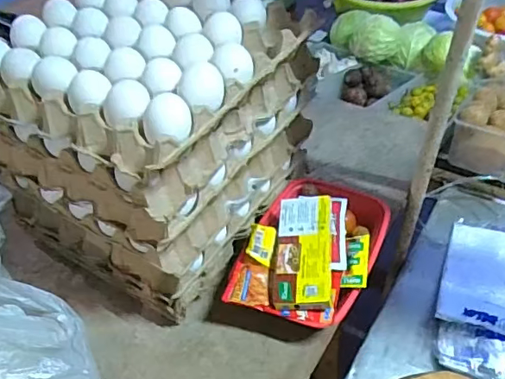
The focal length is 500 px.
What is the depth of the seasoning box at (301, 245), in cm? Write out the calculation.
Opposite edges: (299, 196), (301, 309)
Actual size: about 12.9 cm
Size in pixels = sqrt((301 - 299)^2 + (309 - 196)^2) = 113 px
Depth = focal length * actual size / size in pixels = 500 * 12.9 / 113 = 57.1 cm
